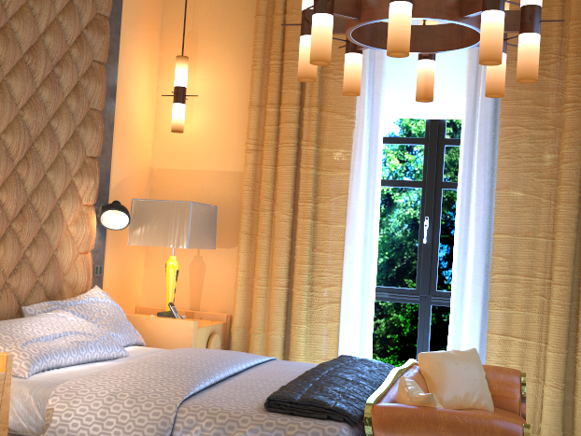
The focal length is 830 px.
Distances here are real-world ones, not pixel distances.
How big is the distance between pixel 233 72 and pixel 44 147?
71.0 inches

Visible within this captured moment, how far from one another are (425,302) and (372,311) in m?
0.46

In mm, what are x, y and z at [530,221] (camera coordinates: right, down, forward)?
(1483, 23, 5170)

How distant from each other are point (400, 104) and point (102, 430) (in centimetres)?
336

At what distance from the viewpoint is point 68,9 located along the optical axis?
15.3ft

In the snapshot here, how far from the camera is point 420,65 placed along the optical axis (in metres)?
4.08

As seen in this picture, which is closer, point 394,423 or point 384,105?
point 394,423

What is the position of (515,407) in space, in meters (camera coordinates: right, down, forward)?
(1.20, 1.01, 4.46)

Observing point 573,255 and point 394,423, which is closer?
point 394,423

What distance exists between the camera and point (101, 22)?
502 centimetres

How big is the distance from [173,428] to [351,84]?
182 centimetres

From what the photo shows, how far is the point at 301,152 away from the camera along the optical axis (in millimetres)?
5576

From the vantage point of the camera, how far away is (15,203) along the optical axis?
424cm

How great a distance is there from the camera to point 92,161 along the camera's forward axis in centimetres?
501

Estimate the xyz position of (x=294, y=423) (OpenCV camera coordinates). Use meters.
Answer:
(0.02, 0.79, 3.17)

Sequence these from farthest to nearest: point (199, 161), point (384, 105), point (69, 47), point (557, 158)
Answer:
point (199, 161), point (384, 105), point (557, 158), point (69, 47)

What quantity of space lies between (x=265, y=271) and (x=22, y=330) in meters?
1.94

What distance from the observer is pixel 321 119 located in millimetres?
5543

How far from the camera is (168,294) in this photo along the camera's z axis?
17.8ft

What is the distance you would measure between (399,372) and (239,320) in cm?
184

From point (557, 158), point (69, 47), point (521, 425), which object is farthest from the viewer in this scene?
point (557, 158)

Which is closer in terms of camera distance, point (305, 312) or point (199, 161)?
point (305, 312)

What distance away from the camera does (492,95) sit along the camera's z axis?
3.92 meters
